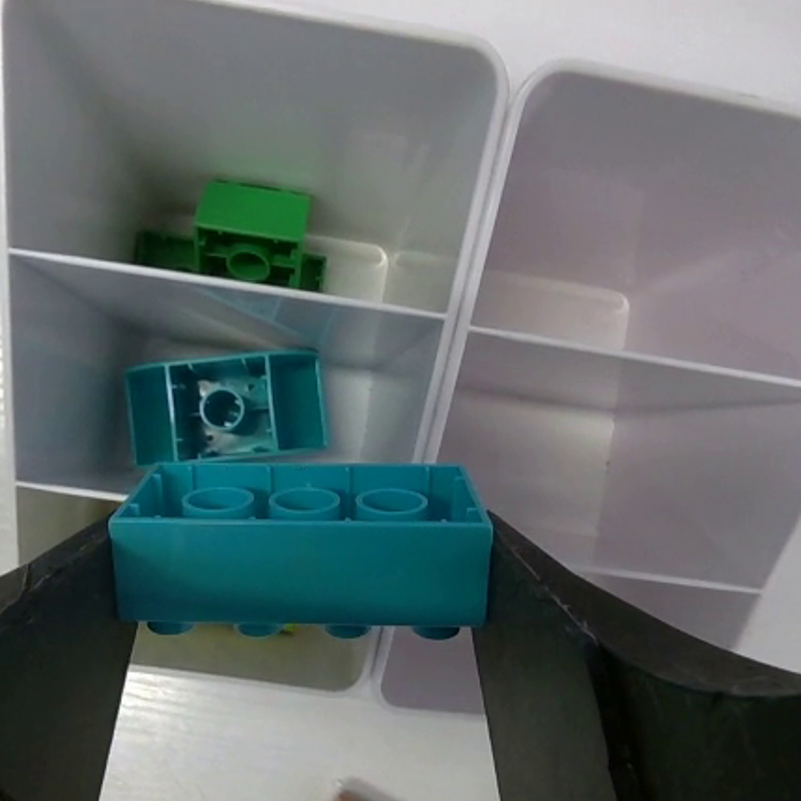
To bring the green brick at [238, 236] over to the cyan brick at [303, 544], does the robot need to move it down or up in the image? down
is the robot's hand on the left or right of the green brick at [238, 236] in this shot? right
Does the claw lie to the left of the tray at [689, 273] here? yes
